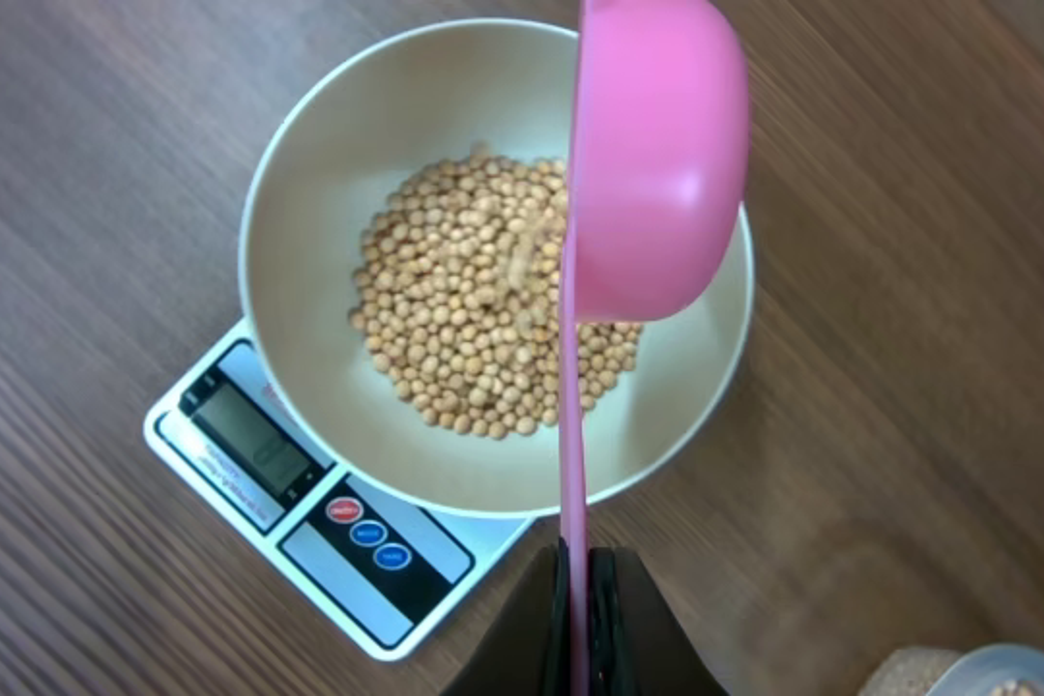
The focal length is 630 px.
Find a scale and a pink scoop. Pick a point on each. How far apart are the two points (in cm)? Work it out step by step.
Scale: pixel (385, 559), depth ≈ 26.8 cm
Pink scoop: pixel (660, 126), depth ≈ 11.0 cm
Difference in the image plane ≈ 16.3 cm
Depth difference = 26.8 - 11.0 = 15.8 cm
Distance = √(difference in the image plane² + depth difference²) = √(16.3² + 15.8²) = 22.7 cm
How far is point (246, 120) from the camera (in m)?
0.297
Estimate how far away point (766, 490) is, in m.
0.315
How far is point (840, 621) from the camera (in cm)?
31.3
